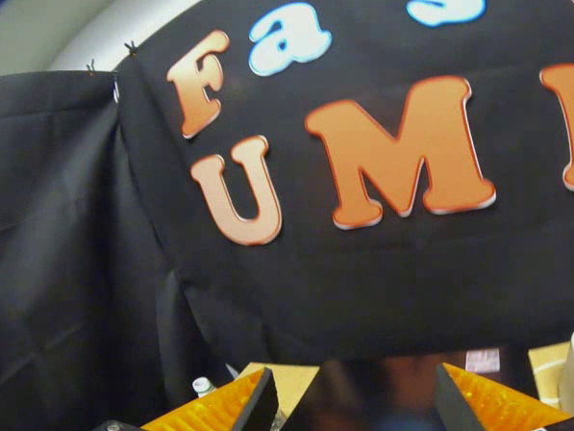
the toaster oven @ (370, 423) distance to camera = 283 mm
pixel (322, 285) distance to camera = 785 mm
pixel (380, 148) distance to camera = 610 mm
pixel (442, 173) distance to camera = 556 mm
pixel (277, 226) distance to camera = 808 mm
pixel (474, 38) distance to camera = 447 mm
